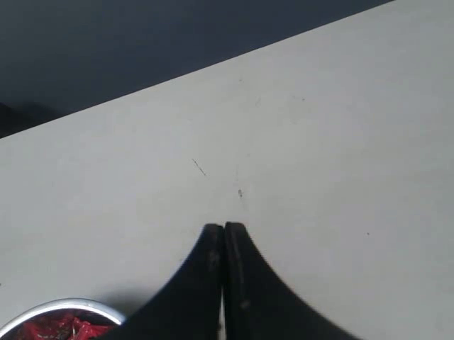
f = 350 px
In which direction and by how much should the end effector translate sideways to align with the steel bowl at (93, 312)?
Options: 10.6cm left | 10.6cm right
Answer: 10.6cm left
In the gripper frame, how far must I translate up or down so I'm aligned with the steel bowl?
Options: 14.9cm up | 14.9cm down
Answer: 14.9cm down
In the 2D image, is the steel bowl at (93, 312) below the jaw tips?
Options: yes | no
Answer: yes
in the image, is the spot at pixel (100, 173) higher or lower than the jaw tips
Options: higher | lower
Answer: higher
